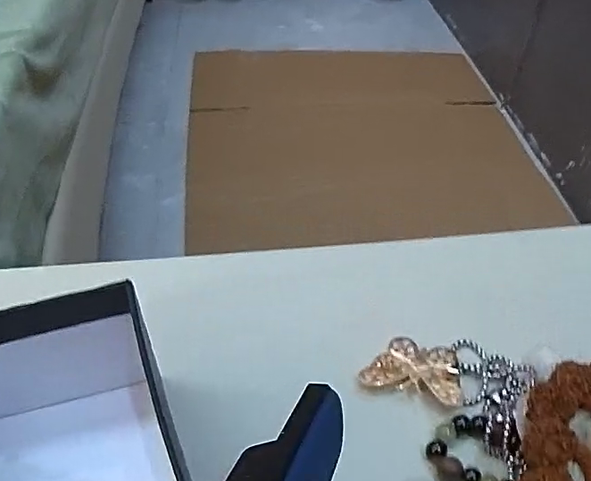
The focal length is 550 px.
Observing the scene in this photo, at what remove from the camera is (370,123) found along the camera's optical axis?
3.508 feet

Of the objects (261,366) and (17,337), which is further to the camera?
(261,366)

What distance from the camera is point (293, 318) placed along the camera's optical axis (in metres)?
0.229

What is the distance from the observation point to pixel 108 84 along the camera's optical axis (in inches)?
30.81

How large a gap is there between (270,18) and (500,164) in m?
0.745

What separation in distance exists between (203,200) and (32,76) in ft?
1.596

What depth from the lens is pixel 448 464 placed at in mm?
179

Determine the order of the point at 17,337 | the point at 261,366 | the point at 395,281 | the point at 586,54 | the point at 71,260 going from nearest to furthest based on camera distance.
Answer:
the point at 17,337, the point at 261,366, the point at 395,281, the point at 71,260, the point at 586,54

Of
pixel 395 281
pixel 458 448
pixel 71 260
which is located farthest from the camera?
pixel 71 260

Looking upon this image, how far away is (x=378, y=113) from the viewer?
3.594ft

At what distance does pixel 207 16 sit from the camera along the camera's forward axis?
1.374 m

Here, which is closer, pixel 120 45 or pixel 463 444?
pixel 463 444

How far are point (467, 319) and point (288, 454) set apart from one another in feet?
0.510

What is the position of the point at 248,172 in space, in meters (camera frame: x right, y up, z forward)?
(-0.085, 0.116, 0.959)

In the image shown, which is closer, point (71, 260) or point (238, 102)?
point (71, 260)

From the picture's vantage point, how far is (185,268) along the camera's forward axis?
0.244 m

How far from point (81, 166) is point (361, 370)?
1.644 ft

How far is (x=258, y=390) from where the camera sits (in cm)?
20.6

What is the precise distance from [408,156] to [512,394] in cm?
84.2

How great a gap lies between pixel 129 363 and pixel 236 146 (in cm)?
84.7

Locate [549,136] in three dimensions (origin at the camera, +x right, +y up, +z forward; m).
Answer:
(0.491, 0.210, 0.985)

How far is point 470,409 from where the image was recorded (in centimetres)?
20.1

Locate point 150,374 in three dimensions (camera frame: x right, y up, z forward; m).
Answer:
(-0.042, -0.036, 0.147)
